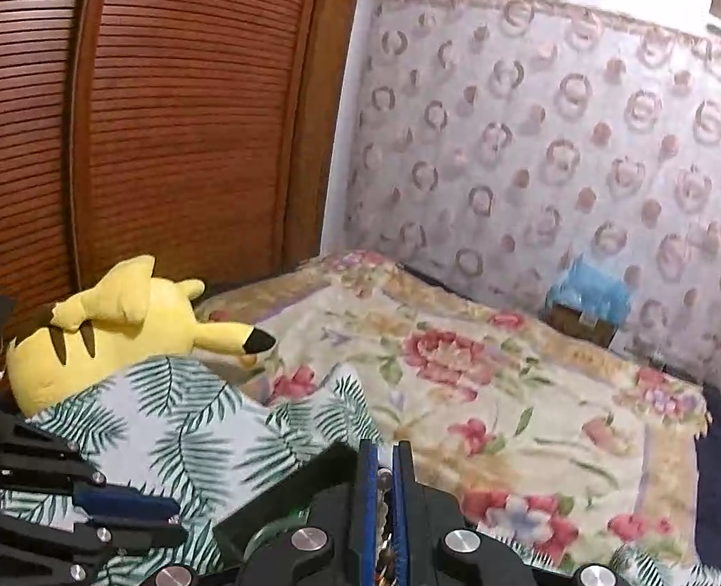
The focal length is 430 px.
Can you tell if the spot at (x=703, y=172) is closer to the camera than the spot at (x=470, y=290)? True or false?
true
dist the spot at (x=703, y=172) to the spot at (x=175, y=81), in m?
approx. 1.97 m
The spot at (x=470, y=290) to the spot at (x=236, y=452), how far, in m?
approx. 1.93 m
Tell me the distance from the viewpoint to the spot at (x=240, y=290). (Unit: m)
approx. 1.19 m
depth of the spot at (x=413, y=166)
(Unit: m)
approx. 2.17 m
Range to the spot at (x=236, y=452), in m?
approx. 0.37 m
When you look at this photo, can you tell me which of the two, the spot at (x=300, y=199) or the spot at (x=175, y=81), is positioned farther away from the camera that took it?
the spot at (x=300, y=199)
